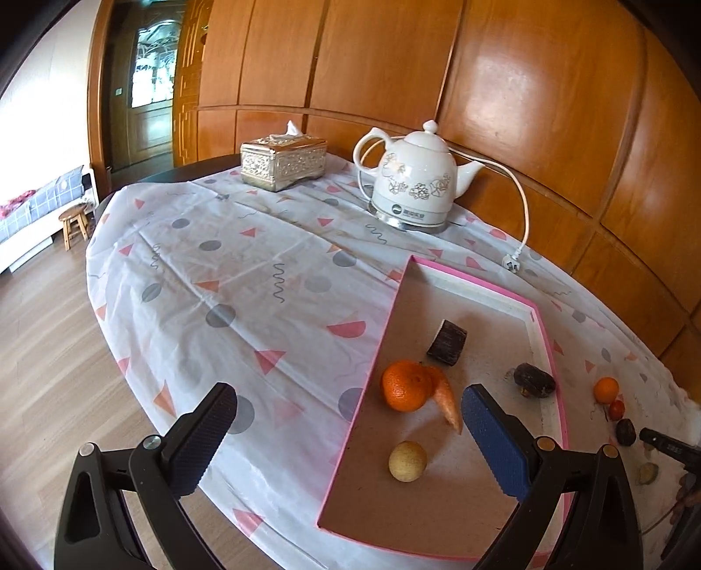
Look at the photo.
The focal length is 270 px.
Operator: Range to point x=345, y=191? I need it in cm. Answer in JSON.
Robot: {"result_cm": 52.6}
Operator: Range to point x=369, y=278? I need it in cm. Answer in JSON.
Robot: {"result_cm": 31.9}
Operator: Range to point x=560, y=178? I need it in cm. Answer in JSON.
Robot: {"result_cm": 35.0}
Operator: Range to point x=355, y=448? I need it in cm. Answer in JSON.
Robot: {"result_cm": 16.7}
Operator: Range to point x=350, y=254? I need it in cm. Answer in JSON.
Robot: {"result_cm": 34.6}
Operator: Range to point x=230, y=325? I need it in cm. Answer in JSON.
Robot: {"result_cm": 23.0}
